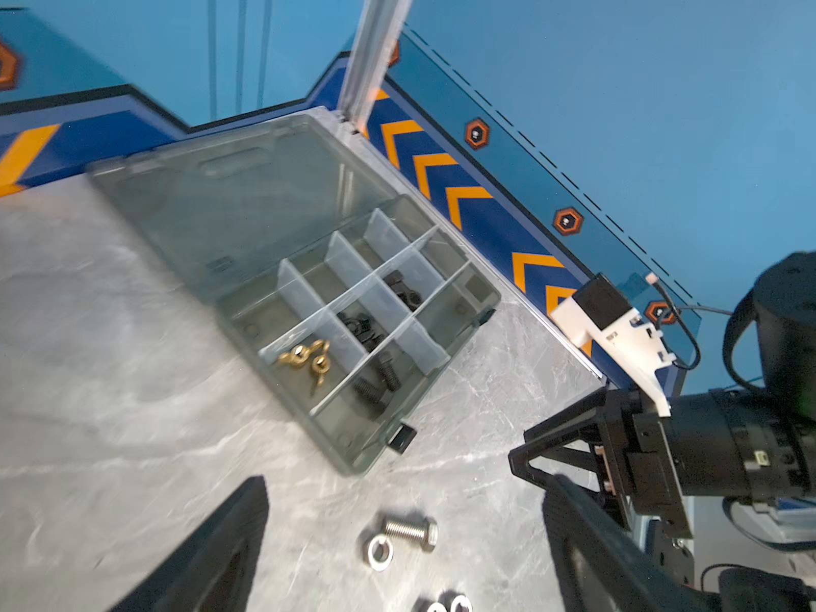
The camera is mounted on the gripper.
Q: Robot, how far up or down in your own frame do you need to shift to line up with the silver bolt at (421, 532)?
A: Approximately 239 millimetres down.
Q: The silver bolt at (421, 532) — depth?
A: Its depth is about 322 millimetres.
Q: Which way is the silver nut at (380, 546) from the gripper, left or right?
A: Left, as far as I can tell.
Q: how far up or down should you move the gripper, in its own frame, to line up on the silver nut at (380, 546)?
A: Just 237 millimetres down.
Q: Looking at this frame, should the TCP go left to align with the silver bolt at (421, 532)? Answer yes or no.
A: no
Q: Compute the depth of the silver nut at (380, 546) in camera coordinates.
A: It's roughly 309 millimetres from the lens.
